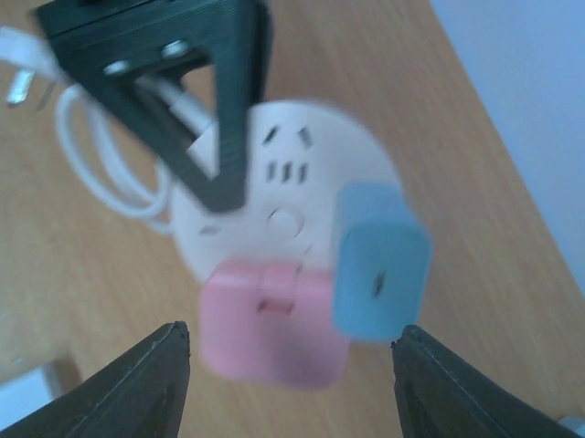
**Measuring how far the light blue plug at <378, 260> is from the round white socket, with the tape's end hooked on the round white socket, which way does the tape run across the photo: right or left?**
Right

**Of the two ends of the x-interval covering the round white socket and the light blue plug at <378, 260>, which, left or right, is set by the round white socket?**
Left

**After applying np.flipud to the image, which would appear higher, the round white socket or the light blue plug at <378, 260>?**
The light blue plug

